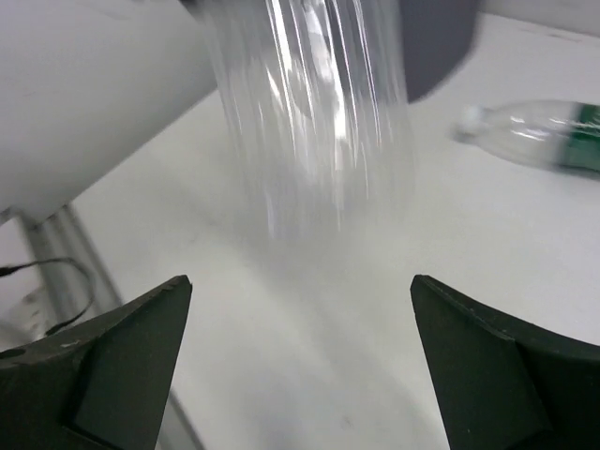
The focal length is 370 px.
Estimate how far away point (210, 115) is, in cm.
64.2
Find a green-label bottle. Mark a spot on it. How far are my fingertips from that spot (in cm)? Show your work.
Where the fingertips would meet: pixel (299, 285), depth ≈ 14.9 cm
Green-label bottle: pixel (548, 130), depth ≈ 39.6 cm
Ahead = object depth - fingertip depth = 39.6 - 14.9 = 24.7 cm
Right of the fingertips ≈ 26.8 cm
Down from the fingertips ≈ -12.8 cm
Distance = √(ahead² + right² + down²) = √(24.7² + 26.8² + (-12.8)²) = 38.6 cm
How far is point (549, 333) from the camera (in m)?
0.087
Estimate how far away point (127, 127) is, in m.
0.725
